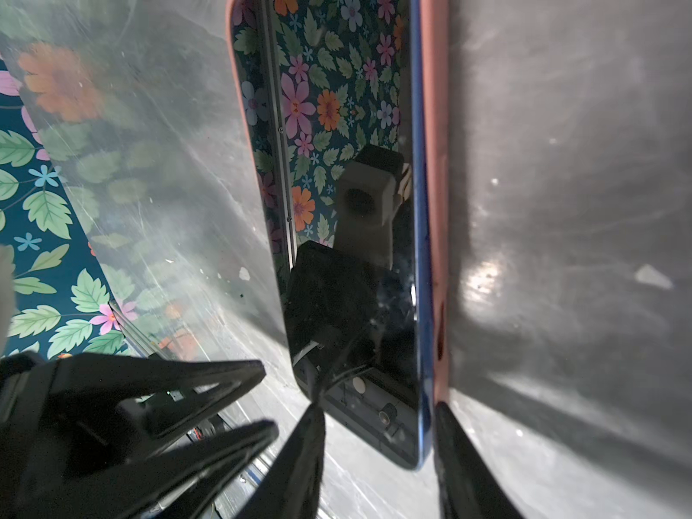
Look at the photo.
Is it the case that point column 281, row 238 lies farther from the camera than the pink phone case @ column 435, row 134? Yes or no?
yes
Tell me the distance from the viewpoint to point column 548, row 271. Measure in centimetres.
approximately 6.7 cm
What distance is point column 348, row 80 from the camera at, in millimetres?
approximately 85 mm
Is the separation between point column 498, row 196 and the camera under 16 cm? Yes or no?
yes
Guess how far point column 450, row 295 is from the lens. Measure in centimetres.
approximately 8.9 cm
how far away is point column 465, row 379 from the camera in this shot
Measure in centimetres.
approximately 9.7 cm
